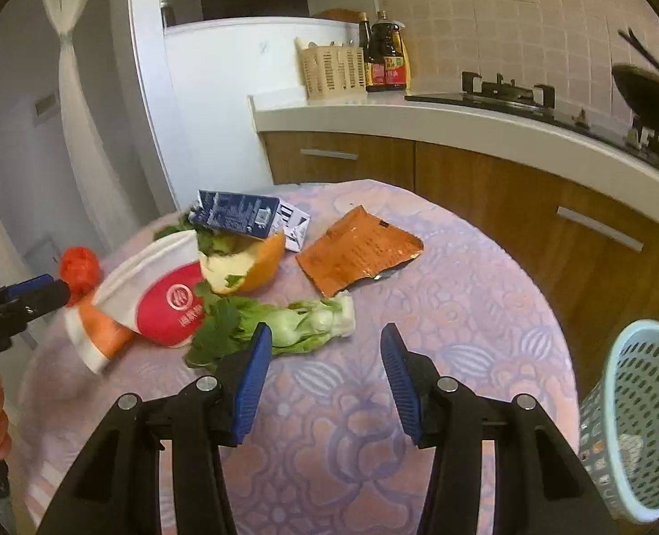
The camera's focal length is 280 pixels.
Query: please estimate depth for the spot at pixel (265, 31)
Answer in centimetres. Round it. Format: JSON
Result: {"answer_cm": 47}
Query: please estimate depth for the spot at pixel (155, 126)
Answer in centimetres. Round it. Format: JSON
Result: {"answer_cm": 41}
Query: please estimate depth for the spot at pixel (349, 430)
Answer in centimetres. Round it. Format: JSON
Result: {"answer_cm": 14}
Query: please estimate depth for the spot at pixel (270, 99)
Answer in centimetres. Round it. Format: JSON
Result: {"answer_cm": 57}
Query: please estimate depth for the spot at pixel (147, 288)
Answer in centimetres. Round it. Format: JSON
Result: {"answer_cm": 17}
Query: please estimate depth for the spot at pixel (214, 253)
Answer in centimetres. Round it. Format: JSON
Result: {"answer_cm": 29}
